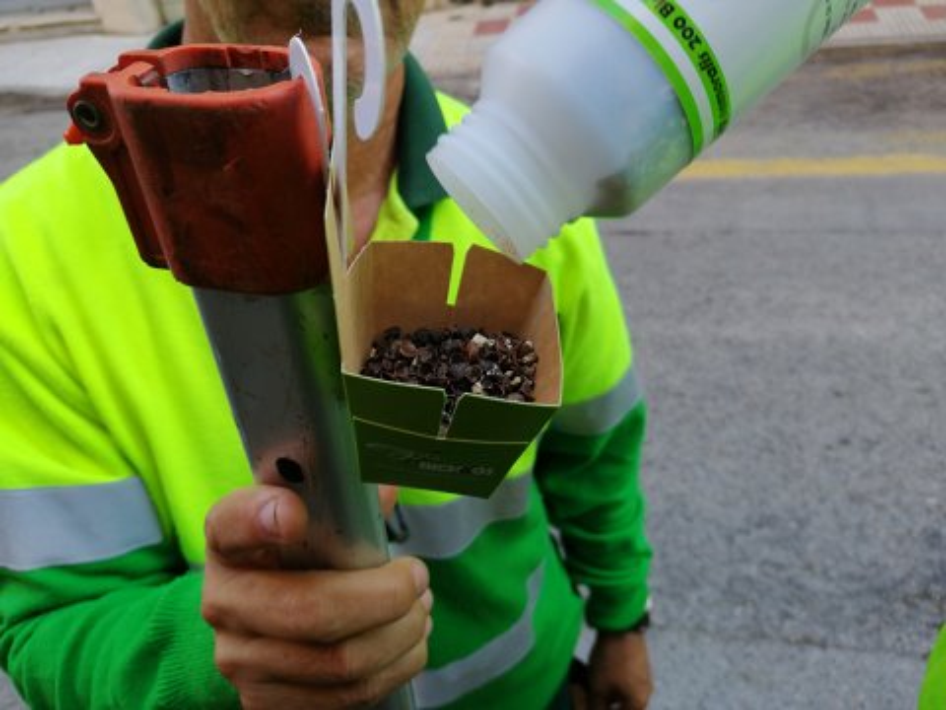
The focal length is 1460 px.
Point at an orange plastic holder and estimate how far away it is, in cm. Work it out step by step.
Pixel: (211, 164)
Edge pixels: (119, 58), (318, 283)
Size in pixels = sqrt((318 - 119)^2 + (283 - 58)^2) = 300 px
Actual size: about 9.5 cm
Depth = focal length * actual size / size in pixels = 1460 * 9.5 / 300 = 46.2 cm
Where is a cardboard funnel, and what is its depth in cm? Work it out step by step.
Pixel: (420, 409)
Edge pixels: (434, 243), (452, 492)
Size in pixels = sqrt((452 - 434)^2 + (492 - 243)^2) = 250 px
Actual size: about 8.9 cm
Depth = focal length * actual size / size in pixels = 1460 * 8.9 / 250 = 52.0 cm
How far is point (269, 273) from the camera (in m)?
0.473
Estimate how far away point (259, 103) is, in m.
0.446
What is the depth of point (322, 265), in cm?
47.9
